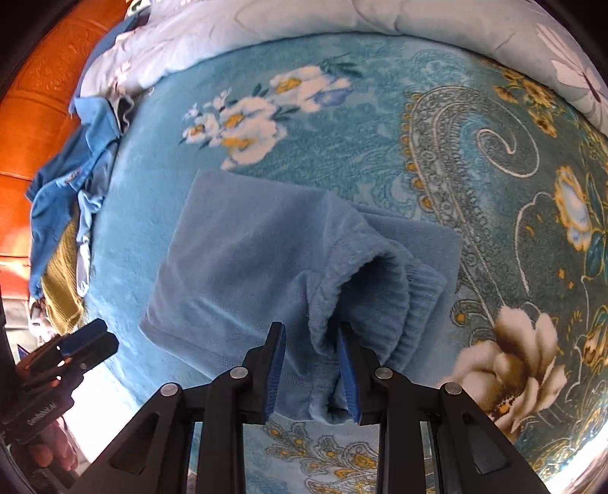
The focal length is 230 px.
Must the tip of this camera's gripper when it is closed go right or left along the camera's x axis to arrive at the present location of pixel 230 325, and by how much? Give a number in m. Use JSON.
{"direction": "left", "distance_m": 0.053}

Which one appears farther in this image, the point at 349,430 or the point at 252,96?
the point at 252,96

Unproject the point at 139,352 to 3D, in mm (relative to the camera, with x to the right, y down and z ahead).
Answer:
(-245, 122, 257)

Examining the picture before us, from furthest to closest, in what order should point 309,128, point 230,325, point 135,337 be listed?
point 135,337 → point 309,128 → point 230,325

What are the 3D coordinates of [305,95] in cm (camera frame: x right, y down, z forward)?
(-0.3, -18.3, 19.9)

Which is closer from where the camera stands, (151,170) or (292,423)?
(292,423)

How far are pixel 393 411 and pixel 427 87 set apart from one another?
10.40 inches

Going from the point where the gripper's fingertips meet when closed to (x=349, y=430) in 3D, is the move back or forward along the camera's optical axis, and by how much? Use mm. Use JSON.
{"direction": "forward", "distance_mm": 37}

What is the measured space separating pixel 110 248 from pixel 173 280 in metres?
0.267

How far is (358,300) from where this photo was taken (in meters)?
0.125

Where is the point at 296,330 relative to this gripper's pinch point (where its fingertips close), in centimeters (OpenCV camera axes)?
(-0.8, 0.1, 0.8)

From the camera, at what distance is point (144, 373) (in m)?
0.254

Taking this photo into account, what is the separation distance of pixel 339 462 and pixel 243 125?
0.368 meters

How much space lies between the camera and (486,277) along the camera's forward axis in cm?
14.3

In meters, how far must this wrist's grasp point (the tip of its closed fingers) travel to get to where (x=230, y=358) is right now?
0.062

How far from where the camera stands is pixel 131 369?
0.266 meters

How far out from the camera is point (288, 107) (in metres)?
0.204

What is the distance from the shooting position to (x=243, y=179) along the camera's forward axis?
175 millimetres

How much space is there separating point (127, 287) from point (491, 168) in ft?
1.505

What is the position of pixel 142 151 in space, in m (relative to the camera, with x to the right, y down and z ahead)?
(-0.280, -0.195, 0.283)

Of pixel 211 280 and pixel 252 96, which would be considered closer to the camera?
pixel 211 280

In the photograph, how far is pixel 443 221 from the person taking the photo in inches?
6.17

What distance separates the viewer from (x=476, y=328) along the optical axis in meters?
0.143

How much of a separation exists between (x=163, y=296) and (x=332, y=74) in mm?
277

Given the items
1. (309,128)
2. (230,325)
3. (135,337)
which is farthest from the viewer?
(135,337)

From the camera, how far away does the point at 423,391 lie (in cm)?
6.9

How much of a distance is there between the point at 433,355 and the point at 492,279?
0.251ft
